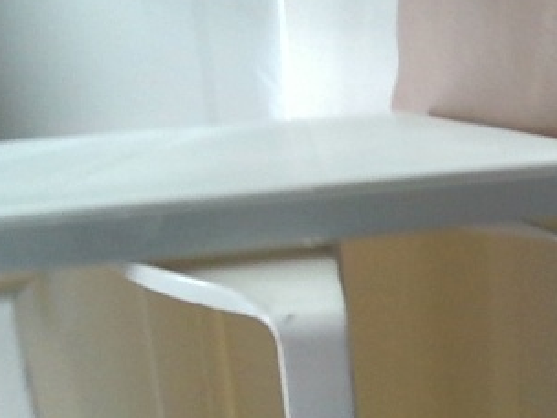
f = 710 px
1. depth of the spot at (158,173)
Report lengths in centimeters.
Roughly 19.6 cm
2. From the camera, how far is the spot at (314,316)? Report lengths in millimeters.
Roughly 127 mm
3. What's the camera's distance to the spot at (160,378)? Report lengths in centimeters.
Roughly 20.9 cm
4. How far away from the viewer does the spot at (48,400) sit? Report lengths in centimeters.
Roughly 16.7 cm
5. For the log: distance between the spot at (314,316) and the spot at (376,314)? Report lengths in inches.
Roughly 4.5 in
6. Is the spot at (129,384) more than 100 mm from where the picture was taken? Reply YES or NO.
YES
